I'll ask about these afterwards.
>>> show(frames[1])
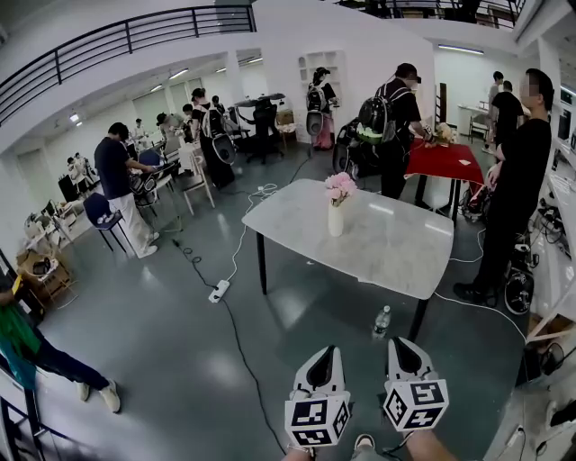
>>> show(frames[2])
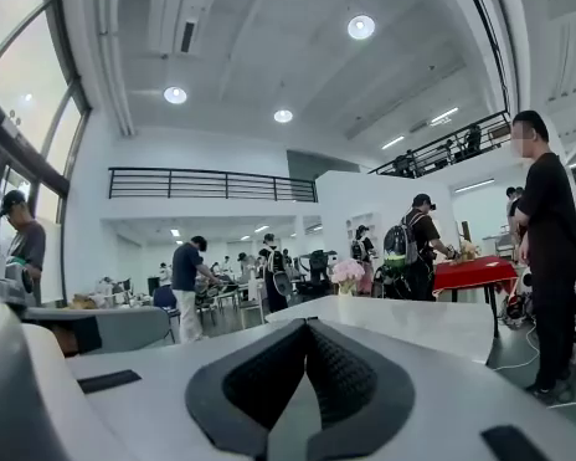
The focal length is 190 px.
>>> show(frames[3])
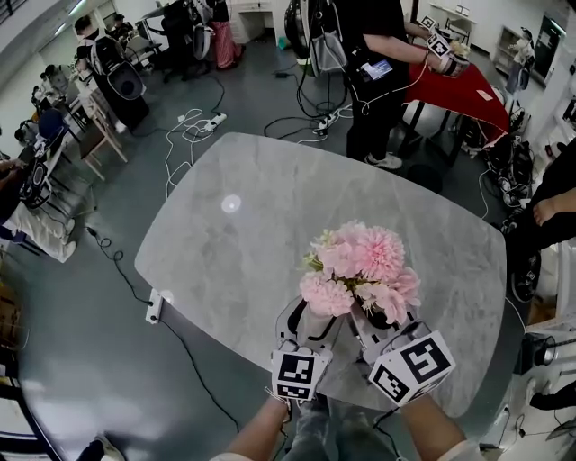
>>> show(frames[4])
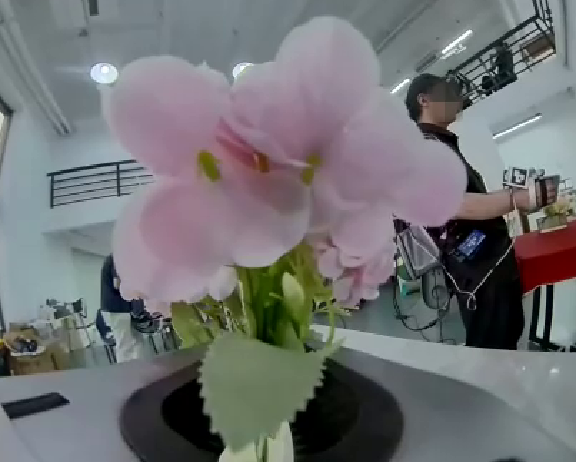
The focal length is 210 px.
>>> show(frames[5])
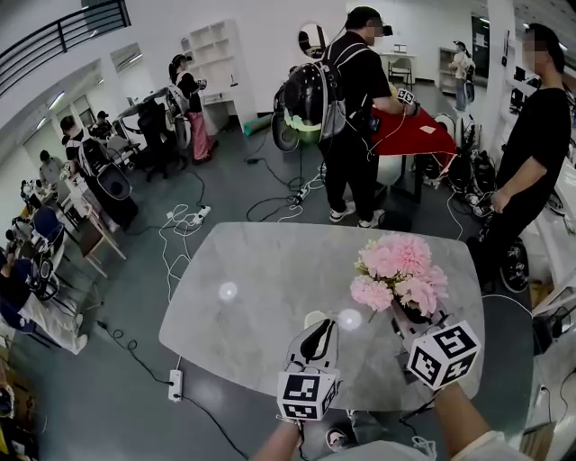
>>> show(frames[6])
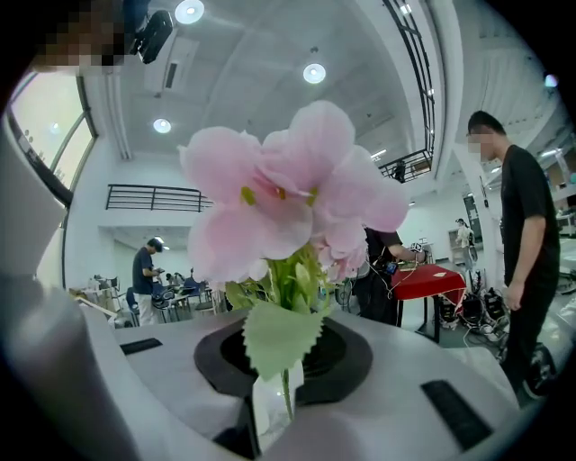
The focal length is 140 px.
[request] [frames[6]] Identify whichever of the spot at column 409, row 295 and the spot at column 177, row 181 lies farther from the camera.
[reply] That's the spot at column 177, row 181.
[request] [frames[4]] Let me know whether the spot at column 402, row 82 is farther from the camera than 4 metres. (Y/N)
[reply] Y
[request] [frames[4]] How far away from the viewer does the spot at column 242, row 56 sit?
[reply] Roughly 4.25 metres.
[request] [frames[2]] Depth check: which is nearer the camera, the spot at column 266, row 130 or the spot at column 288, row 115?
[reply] Going with the spot at column 288, row 115.
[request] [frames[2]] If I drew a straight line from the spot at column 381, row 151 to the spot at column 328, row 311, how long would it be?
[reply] Approximately 9.06 metres.
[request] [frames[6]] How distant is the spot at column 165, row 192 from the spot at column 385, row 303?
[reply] Roughly 5.35 metres in a straight line.
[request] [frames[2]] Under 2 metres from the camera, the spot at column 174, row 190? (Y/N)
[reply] N
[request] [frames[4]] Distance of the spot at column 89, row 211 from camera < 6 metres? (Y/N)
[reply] Y
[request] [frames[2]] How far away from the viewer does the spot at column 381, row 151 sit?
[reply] Looks like 7.90 metres.
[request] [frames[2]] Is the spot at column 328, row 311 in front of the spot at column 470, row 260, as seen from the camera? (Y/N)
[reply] Y
